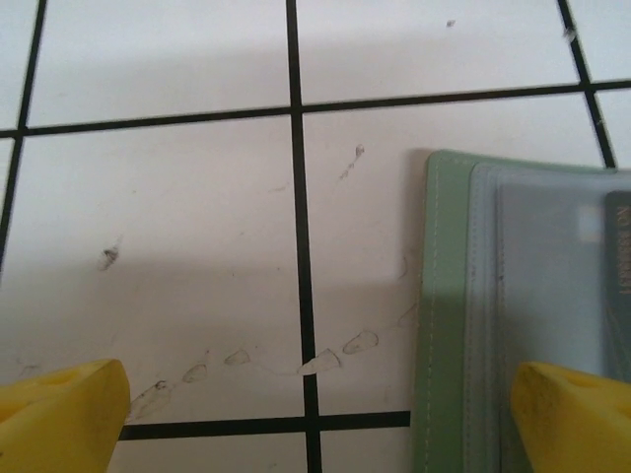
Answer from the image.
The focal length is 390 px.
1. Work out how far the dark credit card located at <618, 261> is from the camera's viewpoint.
11.1 centimetres.
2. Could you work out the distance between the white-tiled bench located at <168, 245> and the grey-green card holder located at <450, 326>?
8.9 centimetres.
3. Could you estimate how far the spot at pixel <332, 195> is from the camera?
12.6 centimetres.
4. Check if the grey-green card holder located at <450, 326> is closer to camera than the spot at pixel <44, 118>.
Yes.
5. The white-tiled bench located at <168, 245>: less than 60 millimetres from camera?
No.
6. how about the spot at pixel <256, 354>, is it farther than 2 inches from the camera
Yes.
